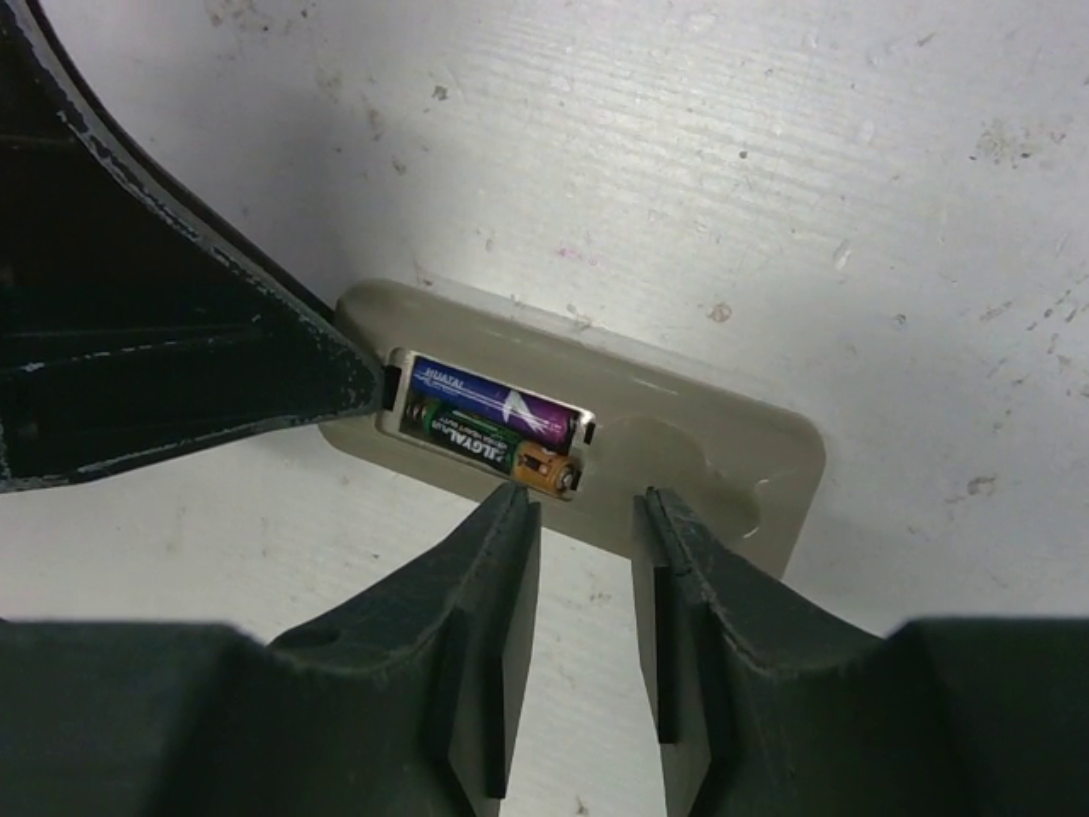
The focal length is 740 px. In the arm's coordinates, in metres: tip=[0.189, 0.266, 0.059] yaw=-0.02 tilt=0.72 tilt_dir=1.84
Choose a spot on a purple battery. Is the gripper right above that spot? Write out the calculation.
Purple battery: pixel (501, 404)
Spot straight below the gripper: (618, 458)
Error right in the picture ≈ -0.030 m
Error up in the picture ≈ 0.011 m
Picture right, in the arm's axes = (cos(yaw), sin(yaw)) = (cos(-0.02), sin(-0.02)) = (1.000, -0.020)
Picture up, in the arm's axes = (-sin(yaw), cos(yaw)) = (0.020, 1.000)
Move = error right × picture right + error up × picture up = -0.030 × (1.000, -0.020) + 0.011 × (0.020, 1.000) = (-0.030, 0.012) m
Target = tip + move = (0.189, 0.266) + (-0.030, 0.012) = (0.159, 0.278) m
Distance to move = √((-0.030)² + 0.012²) = 0.032 m
Lined up (within 0.02 m)? 0.032 ≥ 0.02, so no
